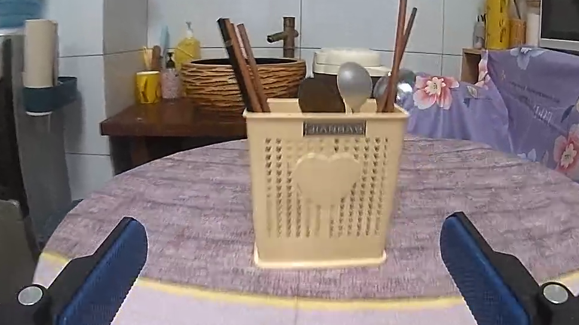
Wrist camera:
Input: Would the cream perforated utensil holder @ (323, 175) go between two walls 2 inches apart? Yes or no?
Output: No.
